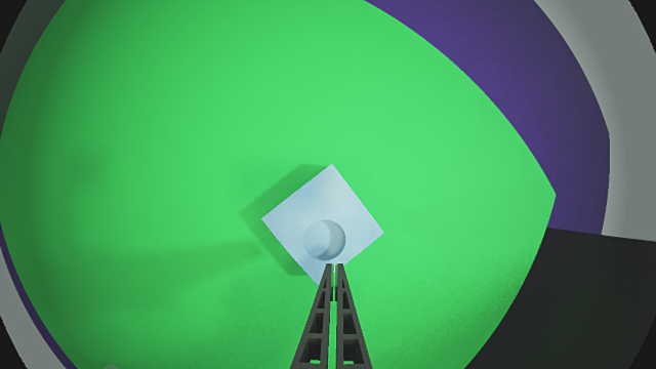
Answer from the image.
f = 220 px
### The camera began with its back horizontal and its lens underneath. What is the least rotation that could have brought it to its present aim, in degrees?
6°

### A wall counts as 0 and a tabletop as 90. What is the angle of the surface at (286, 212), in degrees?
90°

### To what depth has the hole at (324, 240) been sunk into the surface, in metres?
0.011 m

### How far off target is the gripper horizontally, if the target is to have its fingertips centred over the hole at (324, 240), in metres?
0.014 m

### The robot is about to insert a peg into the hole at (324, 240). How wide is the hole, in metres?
0.035 m

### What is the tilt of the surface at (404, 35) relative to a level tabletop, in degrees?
0°

